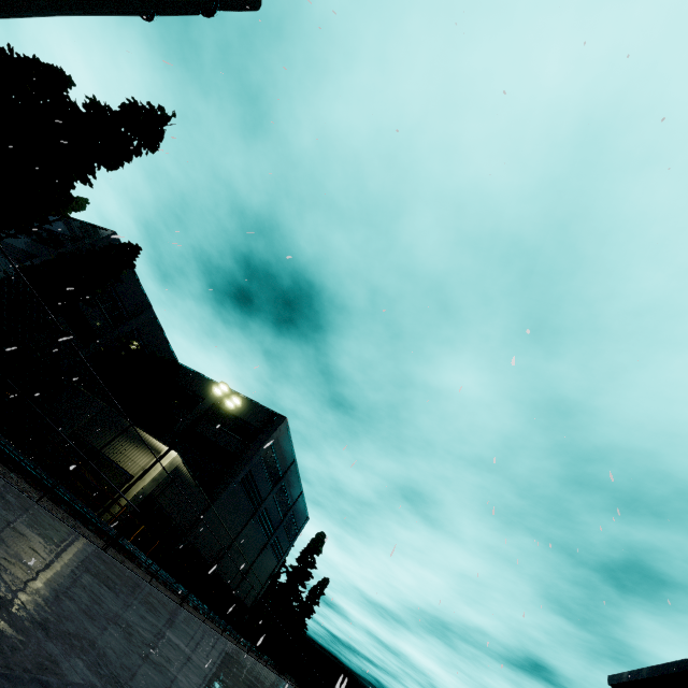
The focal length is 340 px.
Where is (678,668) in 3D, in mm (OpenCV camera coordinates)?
(24655, 23864, 25328)

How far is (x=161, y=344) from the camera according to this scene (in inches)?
1497

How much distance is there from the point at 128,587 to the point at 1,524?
3.53 metres

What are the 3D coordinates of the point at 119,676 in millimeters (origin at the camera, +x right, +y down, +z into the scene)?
(-1339, 1987, 2055)

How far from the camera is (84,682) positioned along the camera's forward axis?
166 centimetres

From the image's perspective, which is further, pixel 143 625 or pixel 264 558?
pixel 264 558

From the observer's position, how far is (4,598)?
1799 mm

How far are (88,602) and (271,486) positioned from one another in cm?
3675

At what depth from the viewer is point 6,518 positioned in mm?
3375

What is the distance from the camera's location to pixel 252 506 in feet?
113

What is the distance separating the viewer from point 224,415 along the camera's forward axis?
3512 centimetres

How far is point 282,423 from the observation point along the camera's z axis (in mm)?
33906

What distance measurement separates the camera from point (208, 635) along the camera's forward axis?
8.98 metres

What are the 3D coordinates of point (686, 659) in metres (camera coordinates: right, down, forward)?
(24.85, 22.90, 24.97)

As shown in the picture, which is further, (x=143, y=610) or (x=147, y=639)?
(x=143, y=610)

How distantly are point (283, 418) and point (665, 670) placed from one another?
36.3 m

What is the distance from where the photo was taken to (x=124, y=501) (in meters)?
20.4

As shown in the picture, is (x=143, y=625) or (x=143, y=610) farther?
(x=143, y=610)

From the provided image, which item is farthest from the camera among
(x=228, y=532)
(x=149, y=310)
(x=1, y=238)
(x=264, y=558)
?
(x=264, y=558)

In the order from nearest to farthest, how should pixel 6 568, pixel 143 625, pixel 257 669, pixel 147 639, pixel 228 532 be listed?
pixel 6 568 < pixel 147 639 < pixel 143 625 < pixel 257 669 < pixel 228 532

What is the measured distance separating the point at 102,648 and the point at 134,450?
2487 centimetres

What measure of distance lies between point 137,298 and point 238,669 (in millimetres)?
33995

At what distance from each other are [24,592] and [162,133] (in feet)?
70.2
